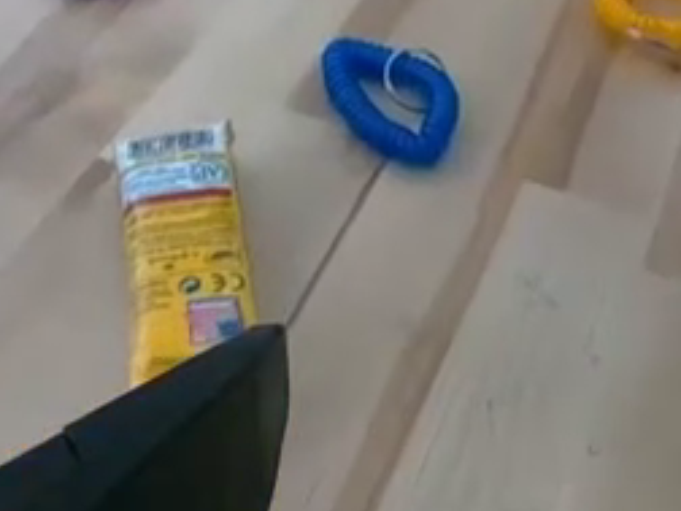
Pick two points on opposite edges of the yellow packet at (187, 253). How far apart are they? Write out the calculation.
Real span ~ 3.2 cm
Edges: (125, 261), (245, 246)
Span in pixels = sqrt((245 - 125)**2 + (261 - 246)**2) = 121 px
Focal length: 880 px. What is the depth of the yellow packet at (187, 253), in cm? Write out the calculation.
Distance from the camera = focal length * real span / span in pixels = 880 * 3.2 / 121 = 23.3 cm
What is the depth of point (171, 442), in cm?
7.2
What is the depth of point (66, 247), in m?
0.26
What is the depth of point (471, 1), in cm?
33.8
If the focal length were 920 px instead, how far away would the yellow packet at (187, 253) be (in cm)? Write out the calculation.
Distance from the camera = focal length * real span / span in pixels = 920 * 3.2 / 121 = 24.3 cm
